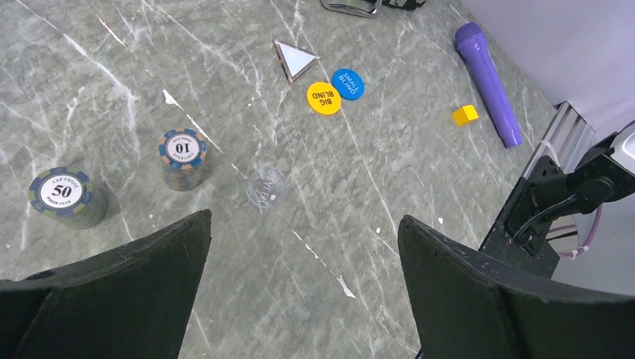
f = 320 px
Q: From where the camera is, is the surface at (584,150) the more distant one compared to the surface at (546,231)? Return a boolean.
A: true
Q: Camera-wise, the surface at (315,90) or the surface at (600,104), which is closer?
A: Between the surface at (315,90) and the surface at (600,104), the one more in the foreground is the surface at (315,90).
Q: camera to the surface at (157,170) distance pls
A: The distance between the lens and the surface at (157,170) is 13.3 inches.
Q: From where this photo was taken, how far away is the surface at (84,105)?
A: The photo places the surface at (84,105) at a depth of 13.1 inches.
Q: Please report the distance between the lens and the surface at (555,240).
A: The photo places the surface at (555,240) at a depth of 21.2 inches.
Q: Calculate the distance from the surface at (546,231) to the surface at (84,105).
A: The segment joining the surface at (546,231) and the surface at (84,105) has a length of 26.1 inches.
